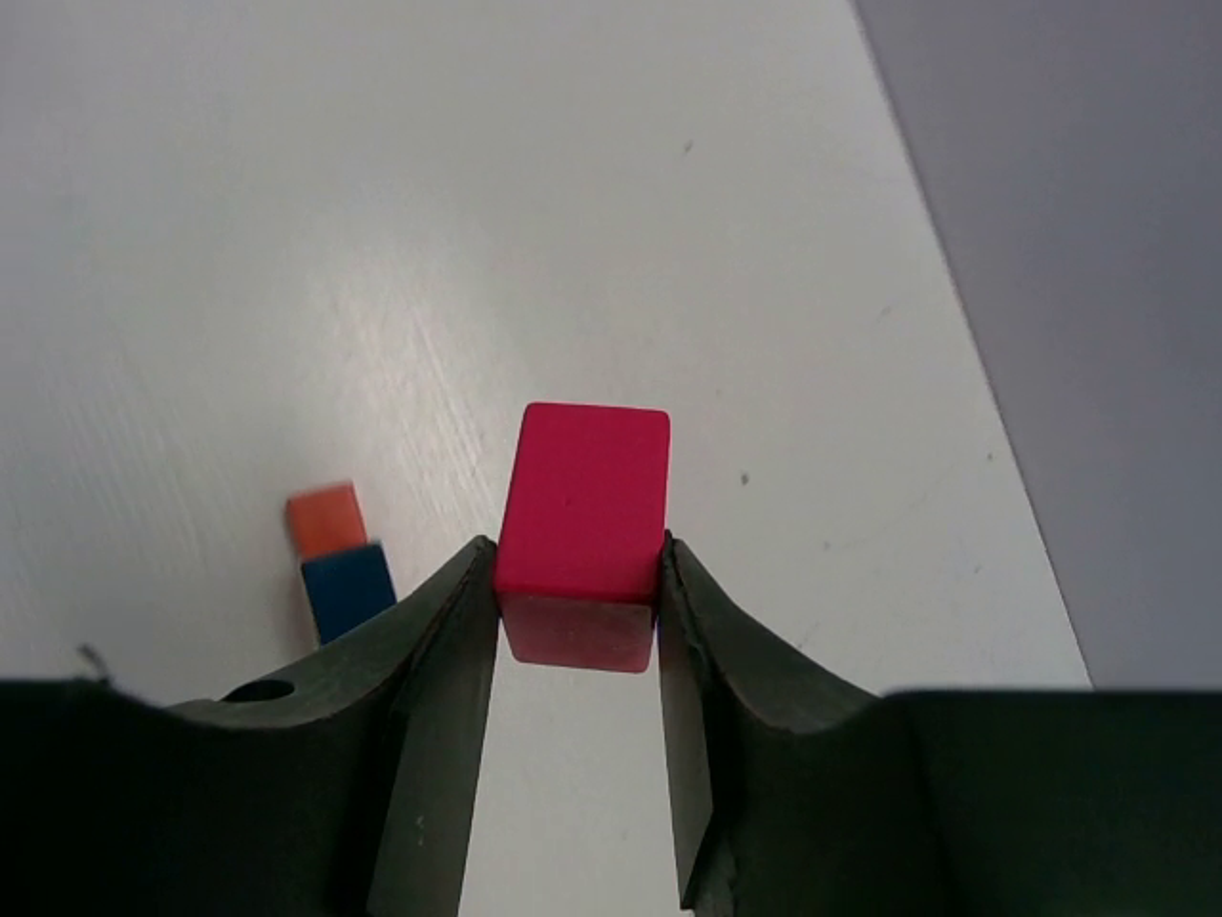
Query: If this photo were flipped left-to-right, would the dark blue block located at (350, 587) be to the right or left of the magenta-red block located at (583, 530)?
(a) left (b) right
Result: (b) right
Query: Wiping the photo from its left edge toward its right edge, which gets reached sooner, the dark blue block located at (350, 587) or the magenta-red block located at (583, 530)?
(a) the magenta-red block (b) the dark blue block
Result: (b) the dark blue block
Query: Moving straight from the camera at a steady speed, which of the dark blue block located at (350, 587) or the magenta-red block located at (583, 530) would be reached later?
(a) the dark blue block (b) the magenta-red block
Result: (a) the dark blue block
